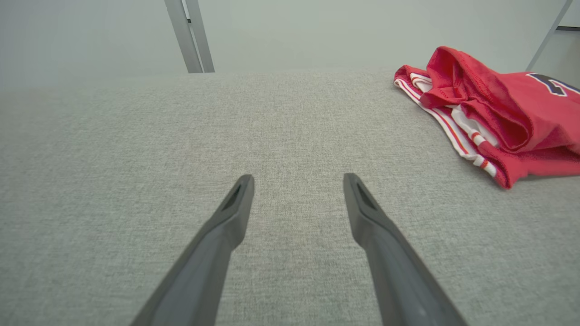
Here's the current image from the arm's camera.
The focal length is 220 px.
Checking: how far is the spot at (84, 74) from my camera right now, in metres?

roughly 0.638 m

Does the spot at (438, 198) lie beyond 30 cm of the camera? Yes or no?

no

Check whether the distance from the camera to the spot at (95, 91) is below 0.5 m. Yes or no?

yes

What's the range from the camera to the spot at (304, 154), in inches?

roughly 7.4 in

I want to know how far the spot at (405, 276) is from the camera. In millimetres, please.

roughly 61 mm

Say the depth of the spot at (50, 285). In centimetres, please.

roughly 11.7 cm

